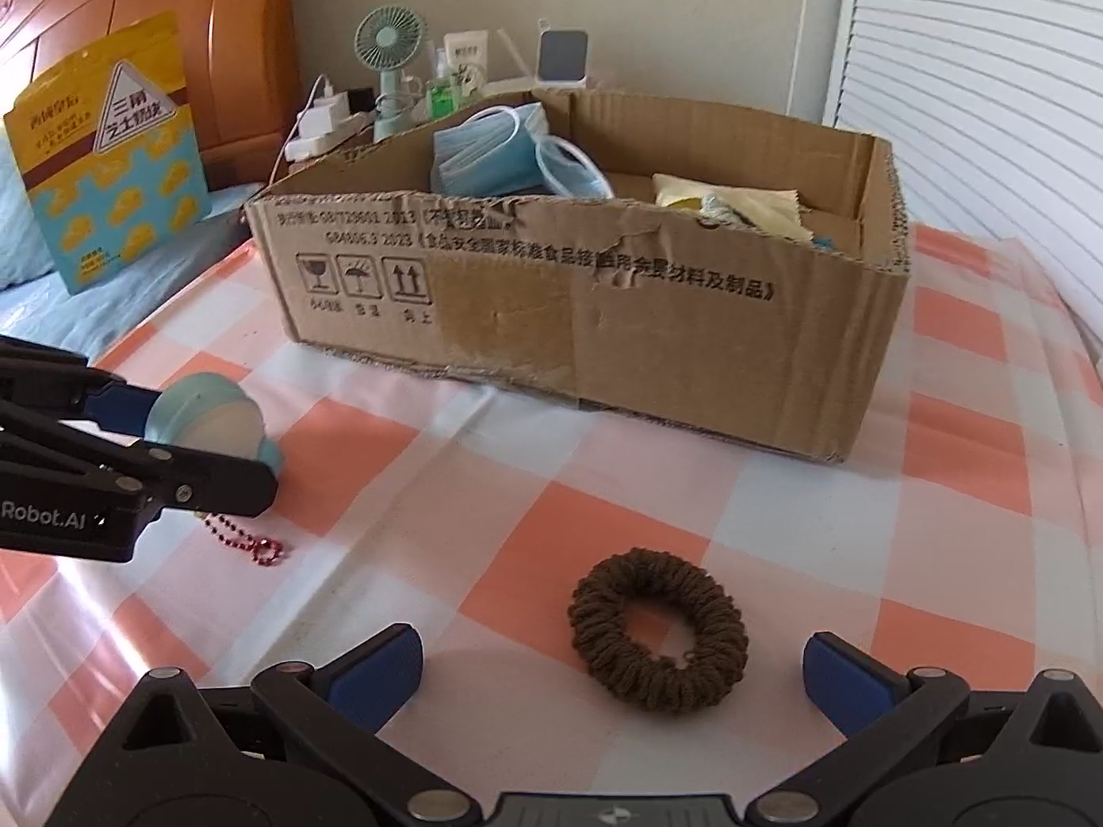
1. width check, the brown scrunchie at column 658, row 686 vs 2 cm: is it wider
yep
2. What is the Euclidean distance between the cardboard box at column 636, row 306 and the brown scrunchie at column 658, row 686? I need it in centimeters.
approx. 11.1 cm
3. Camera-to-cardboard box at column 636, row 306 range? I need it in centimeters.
approx. 17.5 cm
